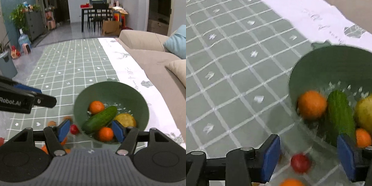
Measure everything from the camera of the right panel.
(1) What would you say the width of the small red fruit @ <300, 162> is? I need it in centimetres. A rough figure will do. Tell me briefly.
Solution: The small red fruit @ <300, 162> has a width of 3 cm.
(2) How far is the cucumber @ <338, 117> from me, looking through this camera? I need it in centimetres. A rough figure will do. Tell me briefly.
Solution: The estimated depth of the cucumber @ <338, 117> from the camera is 31 cm.
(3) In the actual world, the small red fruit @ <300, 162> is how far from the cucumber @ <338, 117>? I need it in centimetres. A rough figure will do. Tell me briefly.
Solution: From the small red fruit @ <300, 162> to the cucumber @ <338, 117> it is 8 cm.
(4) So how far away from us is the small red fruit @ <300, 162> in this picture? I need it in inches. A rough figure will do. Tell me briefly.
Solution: The small red fruit @ <300, 162> is at a depth of 12 in.
